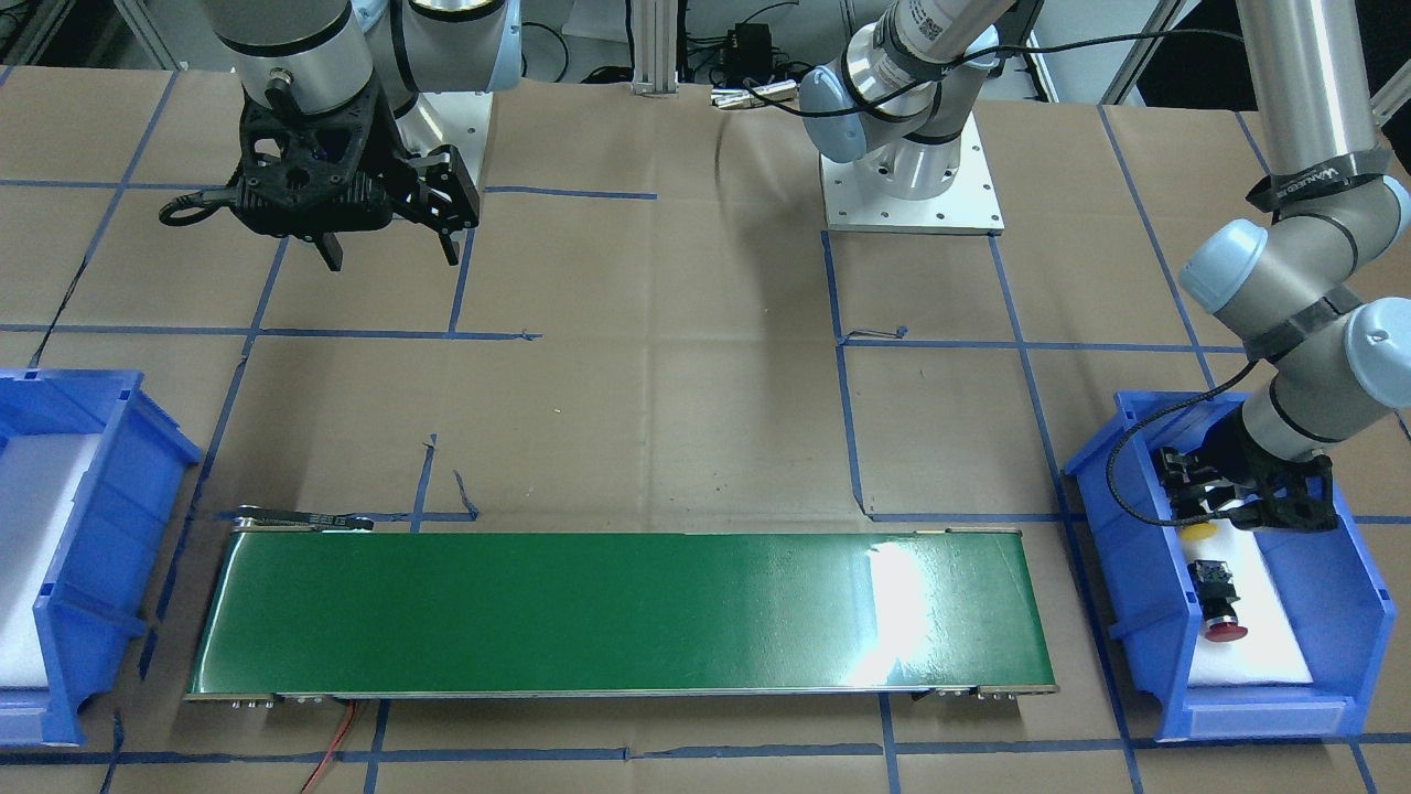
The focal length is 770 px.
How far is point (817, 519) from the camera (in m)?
0.863
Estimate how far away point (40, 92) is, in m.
1.148
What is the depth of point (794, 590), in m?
0.752
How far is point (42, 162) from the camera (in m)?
1.080
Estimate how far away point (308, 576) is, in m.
0.737
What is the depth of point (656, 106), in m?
1.169
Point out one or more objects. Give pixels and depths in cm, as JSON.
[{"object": "red black conveyor wire", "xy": [351, 707], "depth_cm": 73.3}, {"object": "aluminium frame post", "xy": [656, 22], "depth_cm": 109.0}]
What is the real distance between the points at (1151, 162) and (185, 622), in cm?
140.5
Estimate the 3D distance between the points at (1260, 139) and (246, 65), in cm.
140.1
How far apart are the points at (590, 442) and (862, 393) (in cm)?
33.8
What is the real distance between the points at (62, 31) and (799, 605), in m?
2.947
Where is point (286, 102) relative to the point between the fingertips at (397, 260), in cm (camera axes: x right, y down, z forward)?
1.6, -5.3, -19.4
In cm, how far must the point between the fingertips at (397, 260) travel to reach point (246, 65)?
21.0
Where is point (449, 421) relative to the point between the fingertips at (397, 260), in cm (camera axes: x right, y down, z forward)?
-5.3, 13.7, 28.2
